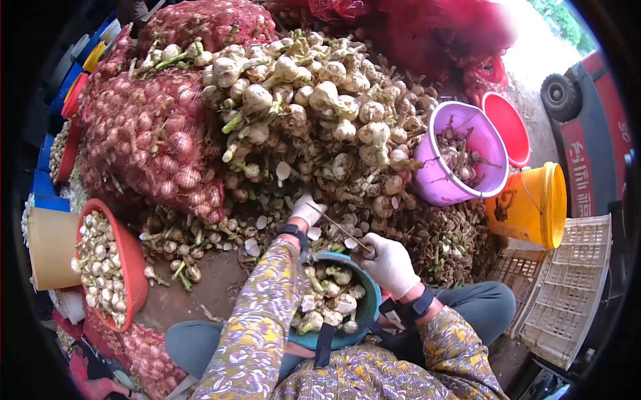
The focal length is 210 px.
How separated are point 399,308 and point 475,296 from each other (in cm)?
17.0

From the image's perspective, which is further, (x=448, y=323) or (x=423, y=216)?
(x=423, y=216)

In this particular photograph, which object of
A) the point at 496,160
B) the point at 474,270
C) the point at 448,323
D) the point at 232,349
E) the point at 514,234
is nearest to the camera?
the point at 232,349

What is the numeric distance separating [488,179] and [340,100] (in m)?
0.456

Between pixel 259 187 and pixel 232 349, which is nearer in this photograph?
pixel 232 349

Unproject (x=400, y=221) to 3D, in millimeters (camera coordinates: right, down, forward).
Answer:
(232, 61, 609)

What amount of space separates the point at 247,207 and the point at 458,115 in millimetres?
706

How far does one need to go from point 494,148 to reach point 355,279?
22.41 inches

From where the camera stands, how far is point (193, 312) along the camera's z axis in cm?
58.3

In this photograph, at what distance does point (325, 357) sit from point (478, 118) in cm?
72.6

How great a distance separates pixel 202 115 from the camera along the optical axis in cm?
35.6

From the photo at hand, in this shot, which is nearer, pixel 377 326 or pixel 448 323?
pixel 448 323

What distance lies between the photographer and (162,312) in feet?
1.879

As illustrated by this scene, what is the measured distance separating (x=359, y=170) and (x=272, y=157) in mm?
217

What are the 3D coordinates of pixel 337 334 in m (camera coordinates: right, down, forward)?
(0.032, 0.398, 0.521)

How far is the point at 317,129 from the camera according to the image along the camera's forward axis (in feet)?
1.558

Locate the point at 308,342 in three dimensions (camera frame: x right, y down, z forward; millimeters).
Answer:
(-54, 414, 500)

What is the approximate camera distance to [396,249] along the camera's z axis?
1.046ft

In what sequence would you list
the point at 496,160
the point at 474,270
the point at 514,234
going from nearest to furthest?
1. the point at 496,160
2. the point at 514,234
3. the point at 474,270

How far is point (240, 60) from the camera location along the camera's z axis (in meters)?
0.289

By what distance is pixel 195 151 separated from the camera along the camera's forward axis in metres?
0.361

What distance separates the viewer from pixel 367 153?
1.443 ft

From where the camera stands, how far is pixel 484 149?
0.461m
